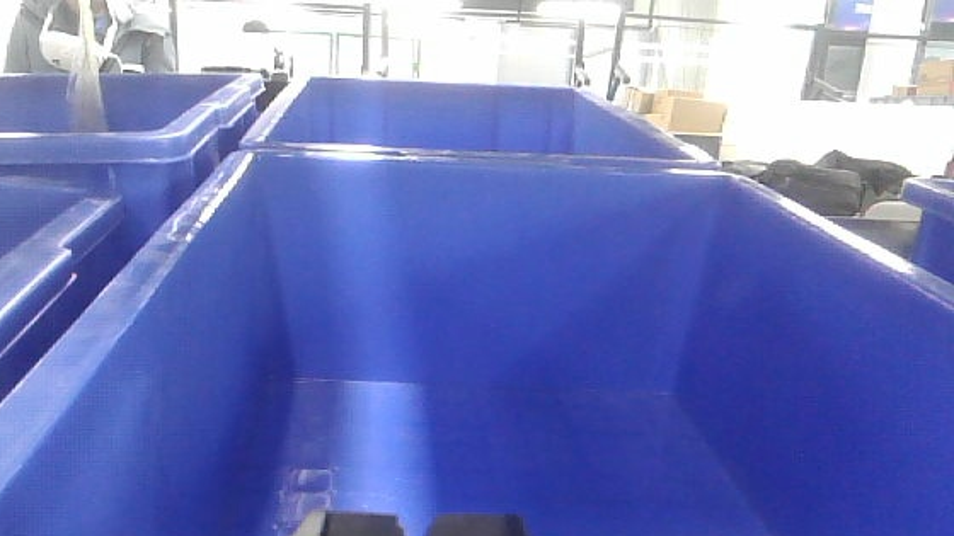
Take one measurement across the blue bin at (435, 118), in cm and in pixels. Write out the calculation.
Actual size ~ 34.4 cm
Endpoints: (266, 111), (655, 128)
Apparent size = sqrt((655 - 266)**2 + (128 - 111)**2) = 389 px
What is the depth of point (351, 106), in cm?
99.1
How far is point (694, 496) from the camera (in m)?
0.510
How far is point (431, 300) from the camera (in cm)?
60.6
